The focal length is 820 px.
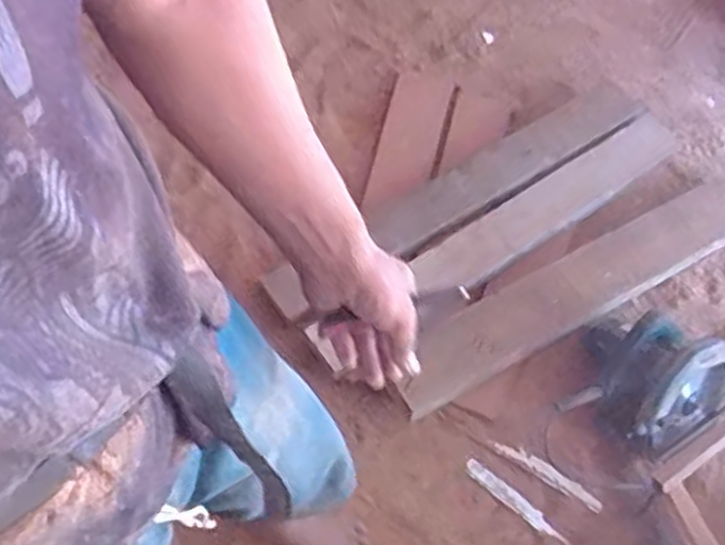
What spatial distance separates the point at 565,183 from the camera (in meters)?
1.356

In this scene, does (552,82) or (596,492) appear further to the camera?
(552,82)

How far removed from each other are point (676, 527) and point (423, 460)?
0.399 meters

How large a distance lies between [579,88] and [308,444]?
0.972 metres

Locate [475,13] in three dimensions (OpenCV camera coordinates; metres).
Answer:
(0.220, -0.487, 1.630)

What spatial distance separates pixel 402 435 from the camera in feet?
4.281

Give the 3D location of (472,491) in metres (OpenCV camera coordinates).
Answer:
(0.177, 0.350, 1.266)

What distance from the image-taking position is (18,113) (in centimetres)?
24.3

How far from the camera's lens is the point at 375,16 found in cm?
161.9

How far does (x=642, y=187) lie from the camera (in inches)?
56.65

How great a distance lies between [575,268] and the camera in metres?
1.328

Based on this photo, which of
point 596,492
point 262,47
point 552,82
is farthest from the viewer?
point 552,82

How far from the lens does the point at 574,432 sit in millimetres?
1242

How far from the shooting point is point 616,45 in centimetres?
158.9

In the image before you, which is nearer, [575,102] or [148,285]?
[148,285]

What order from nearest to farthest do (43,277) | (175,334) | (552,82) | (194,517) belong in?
(43,277) → (175,334) → (194,517) → (552,82)

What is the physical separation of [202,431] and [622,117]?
45.11 inches

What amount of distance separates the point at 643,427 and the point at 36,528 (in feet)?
3.063

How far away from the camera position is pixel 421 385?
3.989 ft

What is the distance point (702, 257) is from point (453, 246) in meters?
0.422

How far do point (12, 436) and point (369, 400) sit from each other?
1043mm

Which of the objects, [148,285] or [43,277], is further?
[148,285]

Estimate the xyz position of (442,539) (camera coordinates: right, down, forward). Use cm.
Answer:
(12.7, 42.1, 124.1)
